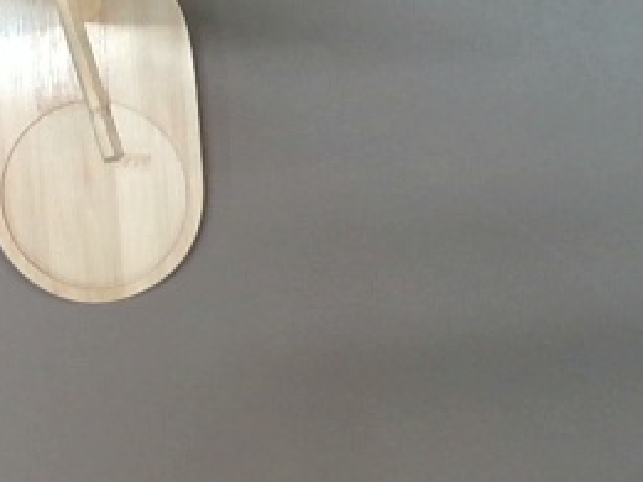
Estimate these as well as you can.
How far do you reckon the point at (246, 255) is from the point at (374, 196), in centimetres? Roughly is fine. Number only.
9

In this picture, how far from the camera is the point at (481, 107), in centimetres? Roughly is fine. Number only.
63

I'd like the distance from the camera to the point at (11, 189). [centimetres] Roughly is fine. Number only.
58

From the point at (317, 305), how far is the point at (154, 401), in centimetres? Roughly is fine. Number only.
12

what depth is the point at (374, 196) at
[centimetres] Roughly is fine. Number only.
63

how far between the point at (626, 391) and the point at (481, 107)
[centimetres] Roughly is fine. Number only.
21

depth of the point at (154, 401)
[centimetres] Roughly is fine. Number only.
62

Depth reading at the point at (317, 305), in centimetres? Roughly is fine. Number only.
63

